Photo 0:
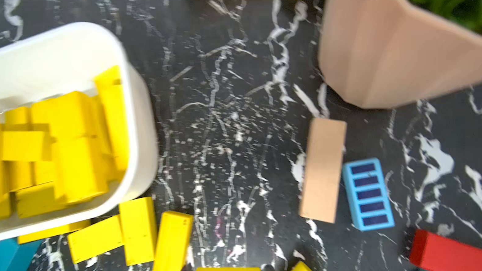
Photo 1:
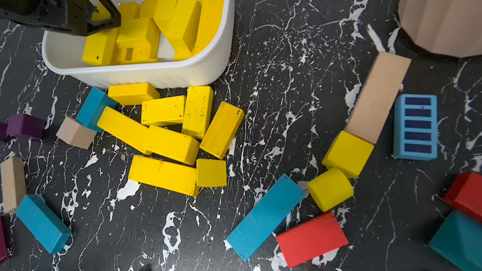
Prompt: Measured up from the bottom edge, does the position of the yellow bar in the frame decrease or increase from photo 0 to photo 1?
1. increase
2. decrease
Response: 1

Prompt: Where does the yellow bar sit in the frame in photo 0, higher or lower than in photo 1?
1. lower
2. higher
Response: 1

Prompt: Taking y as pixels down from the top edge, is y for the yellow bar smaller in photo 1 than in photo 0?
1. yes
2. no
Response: 1

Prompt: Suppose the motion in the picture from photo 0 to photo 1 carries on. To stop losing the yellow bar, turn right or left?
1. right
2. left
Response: 1

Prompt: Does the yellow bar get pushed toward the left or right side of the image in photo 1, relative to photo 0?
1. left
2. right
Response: 2

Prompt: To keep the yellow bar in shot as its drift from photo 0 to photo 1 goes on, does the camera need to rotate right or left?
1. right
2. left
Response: 1

